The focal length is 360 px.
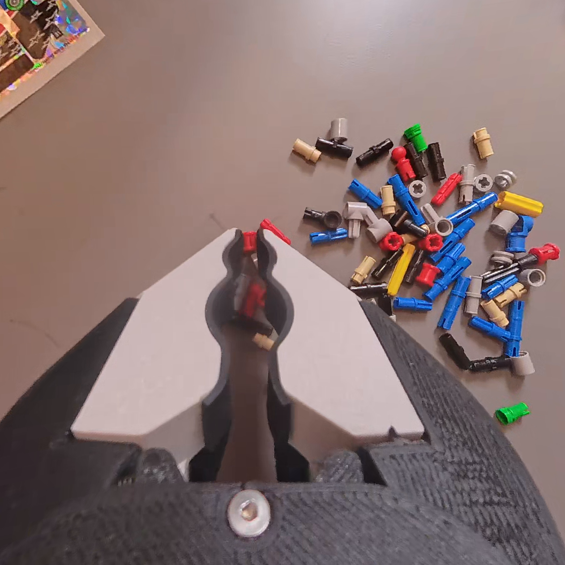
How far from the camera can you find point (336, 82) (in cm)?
15.8

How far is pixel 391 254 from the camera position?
0.16m

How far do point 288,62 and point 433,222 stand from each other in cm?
9.4

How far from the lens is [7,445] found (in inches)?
2.33

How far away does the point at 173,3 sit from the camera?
151 millimetres

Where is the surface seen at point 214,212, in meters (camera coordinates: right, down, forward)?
(-0.031, -0.031, 0.156)

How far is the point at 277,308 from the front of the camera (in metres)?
0.10

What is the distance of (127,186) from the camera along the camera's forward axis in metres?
0.15

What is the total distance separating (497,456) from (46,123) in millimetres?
192

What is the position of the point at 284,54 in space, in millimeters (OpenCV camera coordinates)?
(0, -101, 156)

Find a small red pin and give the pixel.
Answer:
(249, 240)

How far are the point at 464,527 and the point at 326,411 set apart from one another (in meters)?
0.03

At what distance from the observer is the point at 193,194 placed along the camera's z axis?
155mm

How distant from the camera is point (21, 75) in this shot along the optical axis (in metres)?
0.15

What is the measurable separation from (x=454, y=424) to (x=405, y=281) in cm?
9.6
